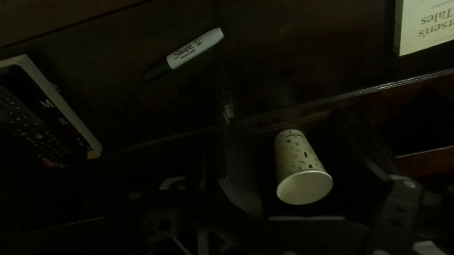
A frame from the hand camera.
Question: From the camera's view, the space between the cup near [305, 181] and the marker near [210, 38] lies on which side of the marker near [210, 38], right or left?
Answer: Right.

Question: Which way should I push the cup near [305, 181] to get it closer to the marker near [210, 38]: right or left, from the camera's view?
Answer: Left.

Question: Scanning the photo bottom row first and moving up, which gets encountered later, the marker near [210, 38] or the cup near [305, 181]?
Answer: The marker.

